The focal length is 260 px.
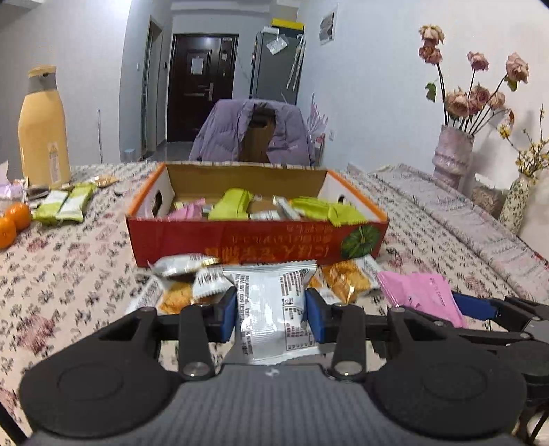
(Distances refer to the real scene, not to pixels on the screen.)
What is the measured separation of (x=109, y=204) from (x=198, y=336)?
46.6 cm

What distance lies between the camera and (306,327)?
0.123m

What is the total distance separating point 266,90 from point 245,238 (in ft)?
9.928

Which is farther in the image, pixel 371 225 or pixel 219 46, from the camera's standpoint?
pixel 219 46

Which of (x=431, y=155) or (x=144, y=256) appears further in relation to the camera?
(x=431, y=155)

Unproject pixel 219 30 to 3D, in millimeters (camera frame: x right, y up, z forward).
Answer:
(-979, 3469, 3653)

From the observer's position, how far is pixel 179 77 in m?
3.971

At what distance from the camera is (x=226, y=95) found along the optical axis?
14.229 ft

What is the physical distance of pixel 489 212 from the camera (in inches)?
22.40

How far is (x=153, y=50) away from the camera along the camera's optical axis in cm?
302.2

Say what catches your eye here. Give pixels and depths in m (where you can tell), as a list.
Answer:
- red cardboard box (255, 241): 0.298 m
- tall yellow bottle (42, 126)
- white snack packet (272, 311): 0.128 m

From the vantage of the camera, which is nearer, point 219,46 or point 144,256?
point 144,256

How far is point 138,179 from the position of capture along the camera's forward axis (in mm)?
560

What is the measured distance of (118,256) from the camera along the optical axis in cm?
30.1

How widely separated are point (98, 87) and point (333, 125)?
2395mm

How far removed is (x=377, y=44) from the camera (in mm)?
1240

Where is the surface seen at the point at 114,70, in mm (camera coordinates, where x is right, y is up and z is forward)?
(-1637, 1580, 1961)

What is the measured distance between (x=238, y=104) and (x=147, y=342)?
130.4 centimetres
